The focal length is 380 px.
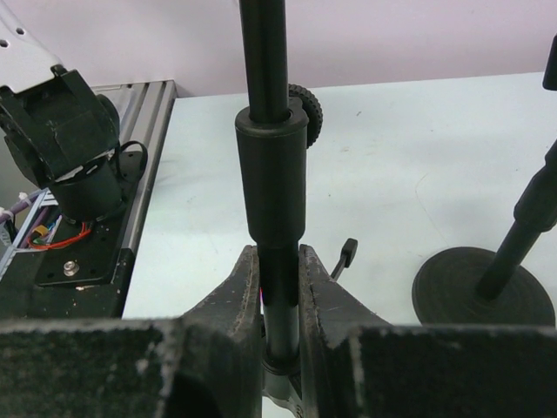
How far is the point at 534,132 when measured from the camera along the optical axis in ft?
1.604

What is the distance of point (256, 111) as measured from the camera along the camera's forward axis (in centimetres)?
9.3

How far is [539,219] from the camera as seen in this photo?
0.228 metres

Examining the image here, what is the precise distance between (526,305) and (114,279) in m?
0.360

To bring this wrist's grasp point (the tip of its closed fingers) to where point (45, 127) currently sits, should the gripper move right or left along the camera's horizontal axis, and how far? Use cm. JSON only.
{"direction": "left", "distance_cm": 19.1}

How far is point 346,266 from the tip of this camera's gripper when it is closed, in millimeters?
215

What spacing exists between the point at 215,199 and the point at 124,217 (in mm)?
99

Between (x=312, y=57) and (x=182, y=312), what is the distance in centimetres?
47.9

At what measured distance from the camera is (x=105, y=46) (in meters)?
0.595

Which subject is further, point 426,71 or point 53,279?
point 426,71

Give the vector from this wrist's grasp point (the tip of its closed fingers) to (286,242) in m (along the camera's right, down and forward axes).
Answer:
(0.001, -0.008, -0.036)

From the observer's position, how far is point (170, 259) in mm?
371

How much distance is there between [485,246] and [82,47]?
2.086ft

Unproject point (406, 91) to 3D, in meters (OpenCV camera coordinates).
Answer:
(0.199, -0.182, 0.579)

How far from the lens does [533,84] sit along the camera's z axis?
0.581 meters

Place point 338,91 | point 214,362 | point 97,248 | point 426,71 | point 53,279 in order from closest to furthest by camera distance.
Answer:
point 214,362
point 53,279
point 97,248
point 338,91
point 426,71

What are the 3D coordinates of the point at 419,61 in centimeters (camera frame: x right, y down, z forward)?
(24.4, -25.7, 64.6)

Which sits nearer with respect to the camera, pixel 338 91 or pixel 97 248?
pixel 97 248

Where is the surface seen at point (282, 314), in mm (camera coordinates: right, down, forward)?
(1, 36, 128)

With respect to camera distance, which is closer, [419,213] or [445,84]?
[419,213]

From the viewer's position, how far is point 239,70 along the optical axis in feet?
2.084

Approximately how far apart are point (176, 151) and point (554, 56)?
42.1 cm

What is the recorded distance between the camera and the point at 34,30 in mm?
573

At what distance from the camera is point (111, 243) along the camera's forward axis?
37.6 centimetres

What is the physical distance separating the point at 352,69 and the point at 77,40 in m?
0.448

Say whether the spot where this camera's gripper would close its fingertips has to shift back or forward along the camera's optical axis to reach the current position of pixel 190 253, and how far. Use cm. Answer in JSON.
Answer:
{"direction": "forward", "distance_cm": 22.5}

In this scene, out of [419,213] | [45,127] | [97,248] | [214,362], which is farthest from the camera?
[419,213]
